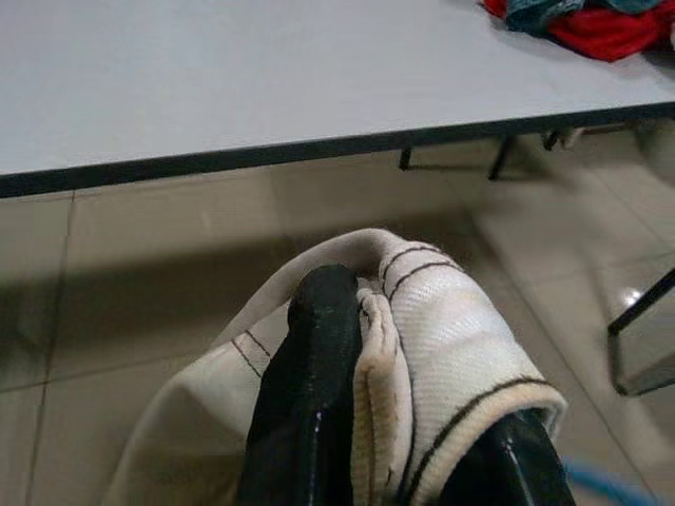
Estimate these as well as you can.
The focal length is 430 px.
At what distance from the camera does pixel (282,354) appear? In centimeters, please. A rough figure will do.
7 centimeters
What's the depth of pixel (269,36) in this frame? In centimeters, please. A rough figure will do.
37 centimeters
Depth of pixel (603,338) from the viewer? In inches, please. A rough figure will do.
40 inches
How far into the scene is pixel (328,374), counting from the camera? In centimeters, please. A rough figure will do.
6 centimeters
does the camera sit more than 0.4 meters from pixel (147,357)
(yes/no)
yes
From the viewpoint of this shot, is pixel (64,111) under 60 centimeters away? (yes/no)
yes
